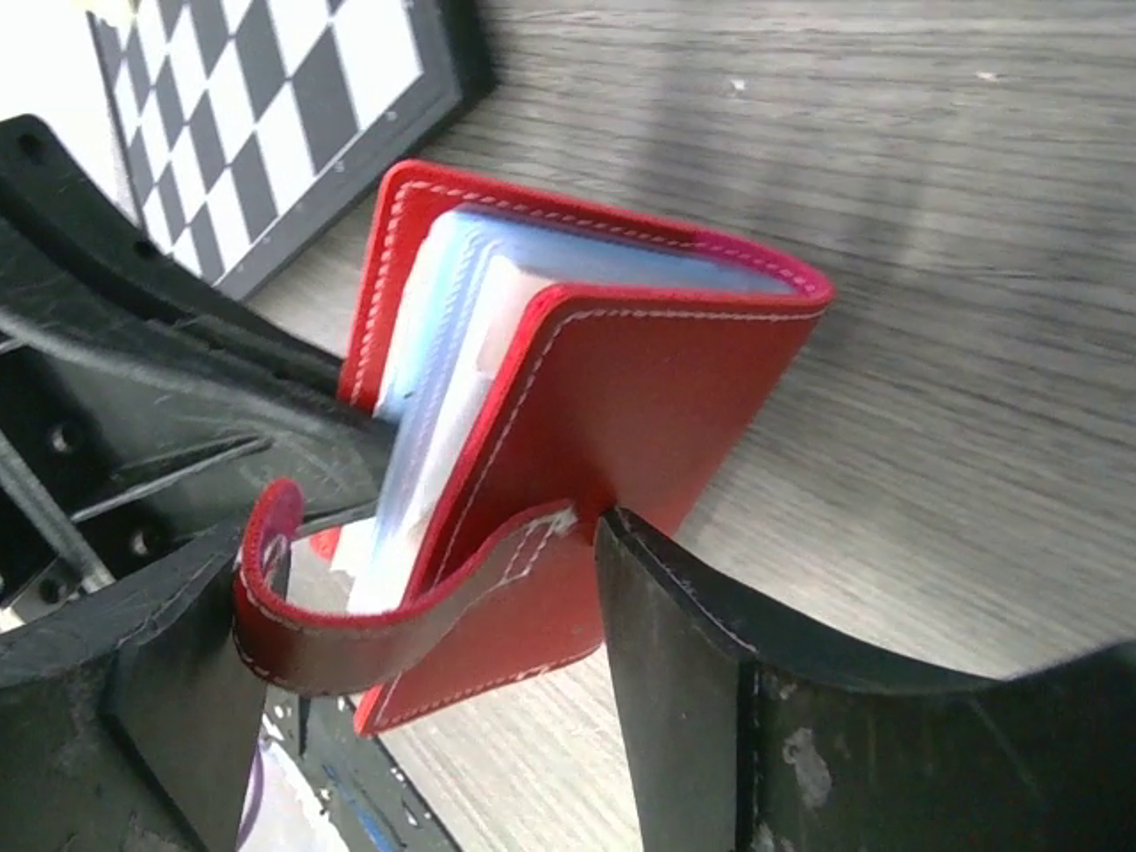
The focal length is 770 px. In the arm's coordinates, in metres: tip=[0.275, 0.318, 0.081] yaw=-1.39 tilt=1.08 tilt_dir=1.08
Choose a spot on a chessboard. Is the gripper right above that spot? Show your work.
Chessboard: pixel (277, 96)
Going straight down, the gripper lands at: (671, 452)
Gap right in the picture: about -0.162 m
Gap up in the picture: about 0.092 m
Picture right, in the arm's axes = (cos(yaw), sin(yaw)) = (cos(-1.39), sin(-1.39)) = (0.180, -0.984)
Picture up, in the arm's axes = (-sin(yaw), cos(yaw)) = (0.984, 0.180)
Move = gap right * picture right + gap up * picture up = -0.162 * (0.180, -0.984) + 0.092 * (0.984, 0.180) = (0.061, 0.176) m
New position = tip + move = (0.275, 0.318) + (0.061, 0.176) = (0.336, 0.494) m
Length of the move = sqrt(0.061^2 + 0.176^2) = 0.186 m
Lined up (within 0.02 m)? 0.186 >= 0.02, so no
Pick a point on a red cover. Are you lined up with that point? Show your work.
Red cover: pixel (638, 377)
Going straight down, the gripper lands at: (671, 452)
Gap right in the picture: about 0.036 m (as if seen from straight overhead; perspective puts the point's pixel left of the landing spot)
Gap up in the picture: about 0.033 m
Picture right, in the arm's axes = (cos(yaw), sin(yaw)) = (cos(-1.39), sin(-1.39)) = (0.180, -0.984)
Picture up, in the arm's axes = (-sin(yaw), cos(yaw)) = (0.984, 0.180)
Move = gap right * picture right + gap up * picture up = 0.036 * (0.180, -0.984) + 0.033 * (0.984, 0.180) = (0.039, -0.029) m
New position = tip + move = (0.275, 0.318) + (0.039, -0.029) = (0.314, 0.289) m
Length of the move = sqrt(0.039^2 + (-0.029)^2) = 0.049 m
Lined up (within 0.02 m)? 0.049 >= 0.02, so no
